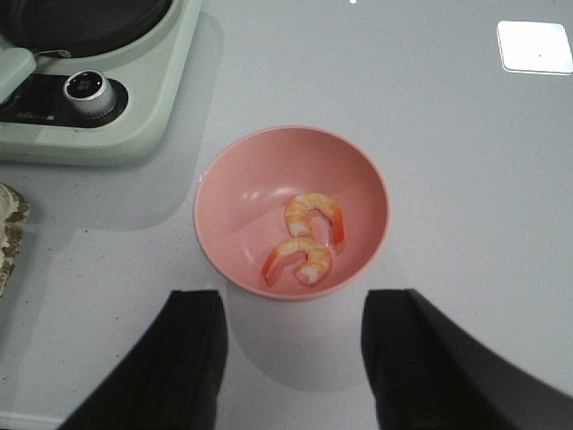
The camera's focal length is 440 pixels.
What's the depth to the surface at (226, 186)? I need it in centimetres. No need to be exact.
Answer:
Approximately 33 cm.
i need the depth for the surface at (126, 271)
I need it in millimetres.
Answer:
Around 346 mm.
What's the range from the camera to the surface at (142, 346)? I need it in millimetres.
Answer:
It's roughly 93 mm from the lens.
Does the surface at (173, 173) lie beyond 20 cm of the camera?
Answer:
yes
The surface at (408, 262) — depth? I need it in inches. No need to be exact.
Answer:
Estimated at 13 in.
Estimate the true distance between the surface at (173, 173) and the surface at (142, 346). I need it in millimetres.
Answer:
Roughly 309 mm in a straight line.
